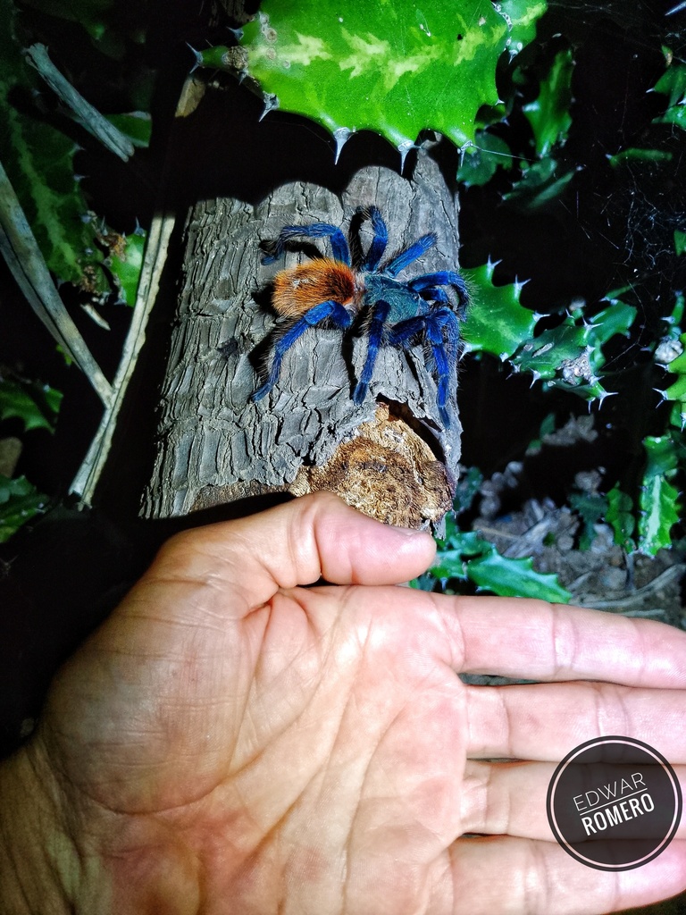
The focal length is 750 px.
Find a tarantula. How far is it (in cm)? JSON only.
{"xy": [368, 300], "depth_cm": 25.2}
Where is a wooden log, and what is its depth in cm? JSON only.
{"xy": [313, 369], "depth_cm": 22.1}
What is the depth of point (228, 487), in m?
0.209
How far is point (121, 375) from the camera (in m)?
0.255
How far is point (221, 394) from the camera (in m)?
0.220
